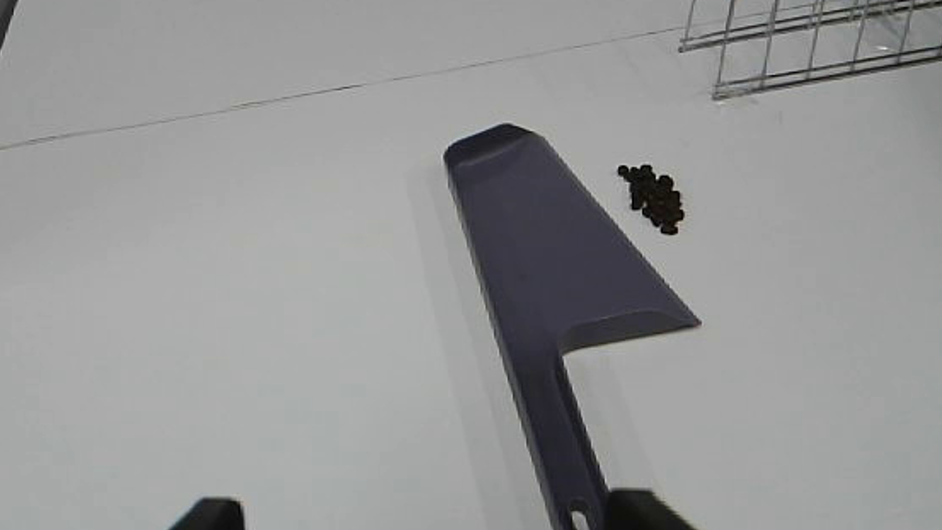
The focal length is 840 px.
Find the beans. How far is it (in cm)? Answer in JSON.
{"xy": [654, 195], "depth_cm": 56.3}
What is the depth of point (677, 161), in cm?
58.6
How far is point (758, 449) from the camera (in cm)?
42.6
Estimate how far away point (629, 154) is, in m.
0.60
